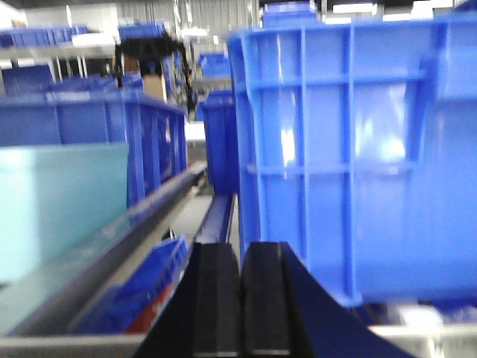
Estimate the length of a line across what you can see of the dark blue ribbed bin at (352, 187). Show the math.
Real span ~ 17.5 cm
Endpoints: (352, 24), (352, 304)
Span in the image = 304 - 24 = 280 px
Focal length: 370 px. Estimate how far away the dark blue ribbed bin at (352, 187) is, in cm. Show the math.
Distance = focal length * real span / span in the image = 370 * 17.5 / 280 = 23.1 cm
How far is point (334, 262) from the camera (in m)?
0.248
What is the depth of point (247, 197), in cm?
26.0
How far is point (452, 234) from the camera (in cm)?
24.8
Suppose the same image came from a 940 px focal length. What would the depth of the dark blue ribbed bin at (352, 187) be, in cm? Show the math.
Distance = focal length * real span / span in the image = 940 * 17.5 / 280 = 58.8 cm
